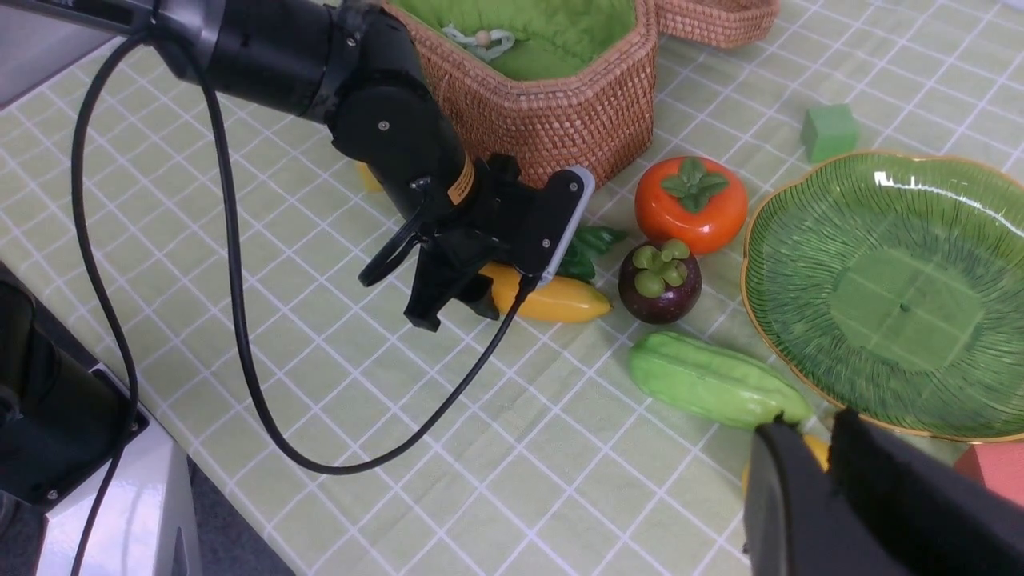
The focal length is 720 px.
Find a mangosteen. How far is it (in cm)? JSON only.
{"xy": [659, 270], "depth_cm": 52.5}
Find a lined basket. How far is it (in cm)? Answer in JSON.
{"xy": [570, 121], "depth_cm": 55.5}
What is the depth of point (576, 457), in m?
0.515
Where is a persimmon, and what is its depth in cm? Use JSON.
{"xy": [691, 193], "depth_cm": 55.6}
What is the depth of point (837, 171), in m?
0.575
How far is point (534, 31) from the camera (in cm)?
71.3
